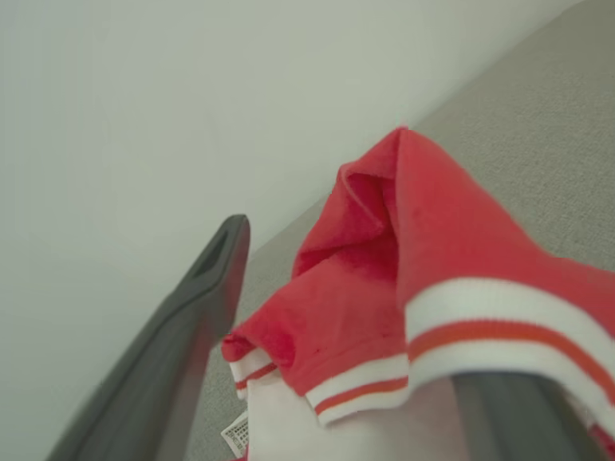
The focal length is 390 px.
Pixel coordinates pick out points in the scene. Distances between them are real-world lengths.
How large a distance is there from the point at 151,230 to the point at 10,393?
22.3 cm

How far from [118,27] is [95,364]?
345 mm

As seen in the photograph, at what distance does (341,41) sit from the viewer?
415 mm

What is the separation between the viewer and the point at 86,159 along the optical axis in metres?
0.34

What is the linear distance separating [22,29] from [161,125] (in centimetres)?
12.2

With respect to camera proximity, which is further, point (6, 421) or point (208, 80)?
point (6, 421)

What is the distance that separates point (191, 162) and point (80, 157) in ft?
0.32

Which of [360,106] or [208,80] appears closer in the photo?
[208,80]

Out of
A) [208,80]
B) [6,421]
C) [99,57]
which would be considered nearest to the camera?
[99,57]

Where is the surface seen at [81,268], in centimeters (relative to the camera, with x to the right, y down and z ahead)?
(-21.8, 3.6, 38.6)

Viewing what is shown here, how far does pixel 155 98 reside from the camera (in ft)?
1.14

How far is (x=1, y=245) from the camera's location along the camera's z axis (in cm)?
33.9

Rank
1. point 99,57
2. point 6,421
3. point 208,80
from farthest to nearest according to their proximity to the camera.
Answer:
point 6,421 > point 208,80 > point 99,57

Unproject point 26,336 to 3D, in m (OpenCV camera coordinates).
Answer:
(-0.273, 0.104, 0.390)

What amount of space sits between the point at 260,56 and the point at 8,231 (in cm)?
27.3

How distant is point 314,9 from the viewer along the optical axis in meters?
0.38

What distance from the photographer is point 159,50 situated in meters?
0.33

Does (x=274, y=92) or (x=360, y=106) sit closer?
(x=274, y=92)

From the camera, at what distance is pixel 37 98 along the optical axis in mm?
300

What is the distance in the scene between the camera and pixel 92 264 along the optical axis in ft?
1.28

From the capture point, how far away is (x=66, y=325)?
0.41 meters

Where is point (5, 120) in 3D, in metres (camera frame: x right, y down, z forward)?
(-0.231, -0.084, 0.297)

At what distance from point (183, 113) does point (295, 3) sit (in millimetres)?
150
